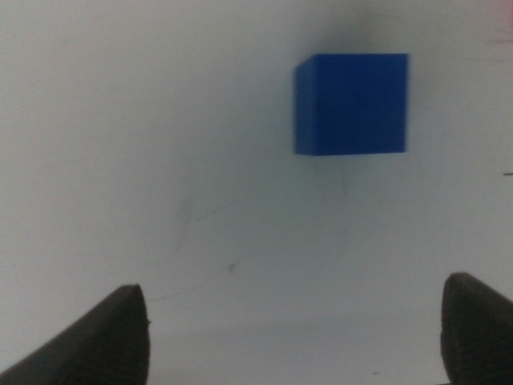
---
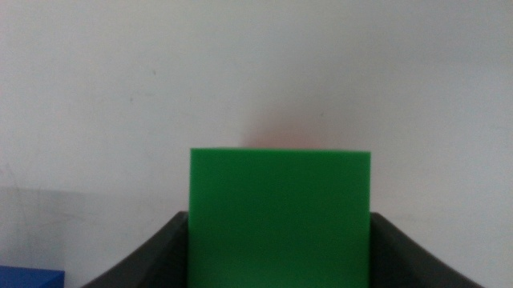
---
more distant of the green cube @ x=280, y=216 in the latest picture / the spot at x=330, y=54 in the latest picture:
the spot at x=330, y=54 in the latest picture
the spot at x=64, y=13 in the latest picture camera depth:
20.8 cm
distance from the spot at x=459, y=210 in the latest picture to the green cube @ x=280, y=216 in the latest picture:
14.5 cm
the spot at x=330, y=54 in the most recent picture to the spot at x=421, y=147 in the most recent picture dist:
7.3 cm
